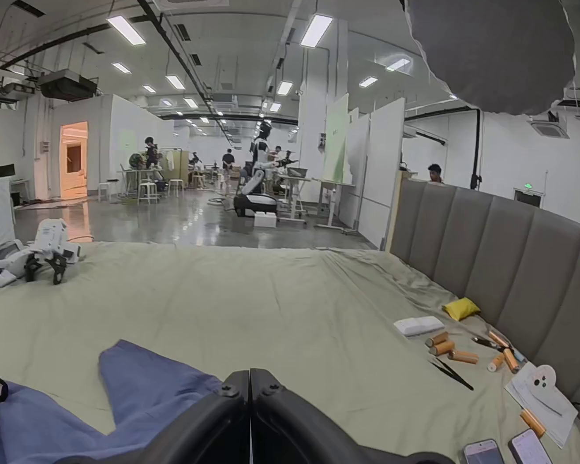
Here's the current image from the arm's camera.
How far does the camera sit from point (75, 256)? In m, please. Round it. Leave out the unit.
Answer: 0.6
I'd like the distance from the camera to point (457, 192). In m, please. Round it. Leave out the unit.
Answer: 0.7
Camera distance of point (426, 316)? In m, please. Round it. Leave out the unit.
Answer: 0.6
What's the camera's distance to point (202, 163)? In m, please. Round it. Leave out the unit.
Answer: 6.4
